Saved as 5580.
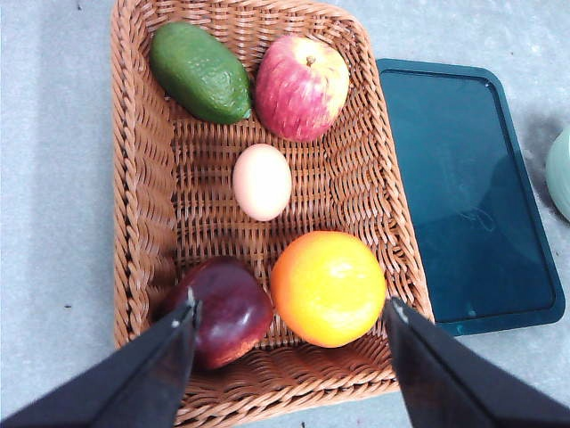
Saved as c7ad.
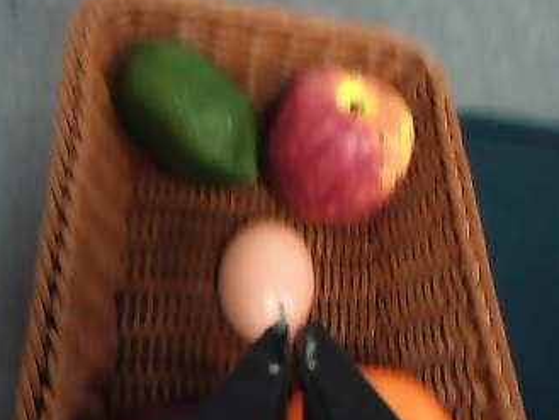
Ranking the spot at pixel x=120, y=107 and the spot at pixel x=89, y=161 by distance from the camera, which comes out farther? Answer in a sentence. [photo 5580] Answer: Looking at the spot at pixel x=120, y=107 and the spot at pixel x=89, y=161, the one further back is the spot at pixel x=89, y=161.
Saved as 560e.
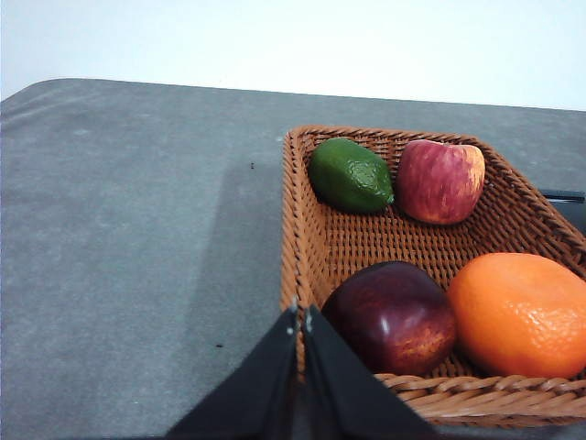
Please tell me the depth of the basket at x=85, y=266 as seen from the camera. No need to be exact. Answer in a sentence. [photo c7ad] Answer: From where the picture was taken, the basket at x=85, y=266 is about 32 centimetres away.
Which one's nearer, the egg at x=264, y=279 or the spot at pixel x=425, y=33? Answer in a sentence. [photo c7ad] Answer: Weighing the egg at x=264, y=279 against the spot at pixel x=425, y=33 for camera distance, the nearer is the egg at x=264, y=279.
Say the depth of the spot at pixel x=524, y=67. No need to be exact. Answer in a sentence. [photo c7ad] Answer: From where the picture was taken, the spot at pixel x=524, y=67 is about 53 centimetres away.
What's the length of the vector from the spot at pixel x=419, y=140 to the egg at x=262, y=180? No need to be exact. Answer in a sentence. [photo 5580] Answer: Between the spot at pixel x=419, y=140 and the egg at x=262, y=180, the distance is 19 centimetres.
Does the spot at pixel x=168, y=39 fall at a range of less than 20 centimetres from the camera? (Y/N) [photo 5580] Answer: N
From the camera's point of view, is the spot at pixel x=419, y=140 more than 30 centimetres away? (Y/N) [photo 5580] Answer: Y
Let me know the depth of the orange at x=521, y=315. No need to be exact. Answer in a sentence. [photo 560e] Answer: From the lens, the orange at x=521, y=315 is about 21 centimetres away.
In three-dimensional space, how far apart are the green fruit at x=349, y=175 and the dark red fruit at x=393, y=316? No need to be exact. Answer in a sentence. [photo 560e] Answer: The distance separating the green fruit at x=349, y=175 and the dark red fruit at x=393, y=316 is roughly 17 centimetres.
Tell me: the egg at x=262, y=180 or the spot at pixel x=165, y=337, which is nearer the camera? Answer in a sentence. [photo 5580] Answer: Of the two, the egg at x=262, y=180 and the spot at pixel x=165, y=337, the one nearest the camera is the spot at pixel x=165, y=337.
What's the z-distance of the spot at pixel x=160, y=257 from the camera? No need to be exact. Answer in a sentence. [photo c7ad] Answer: The camera is separated from the spot at pixel x=160, y=257 by 37 centimetres.
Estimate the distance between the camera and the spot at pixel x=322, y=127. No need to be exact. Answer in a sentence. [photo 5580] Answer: The image puts the spot at pixel x=322, y=127 at a depth of 31 centimetres.
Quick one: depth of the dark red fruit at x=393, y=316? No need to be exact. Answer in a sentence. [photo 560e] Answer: The depth of the dark red fruit at x=393, y=316 is 20 centimetres.
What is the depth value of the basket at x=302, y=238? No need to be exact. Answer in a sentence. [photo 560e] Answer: The basket at x=302, y=238 has a depth from the camera of 25 centimetres.
